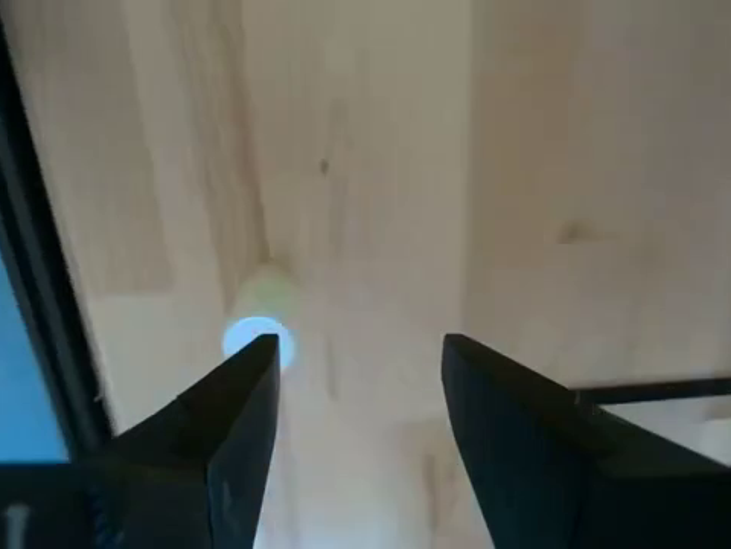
Operator: Estimate the distance between the camera and the black frame rail seen at column 43, row 290. Use cm.
Robot: Roughly 22.1 cm from the viewpoint.
Operator: Estimate the distance between the camera and pixel column 299, row 73. Use cm.
Robot: Roughly 20.0 cm from the viewpoint.
Operator: Estimate the distance between the camera and pixel column 49, row 218. Use cm.
Robot: Roughly 21.3 cm from the viewpoint.
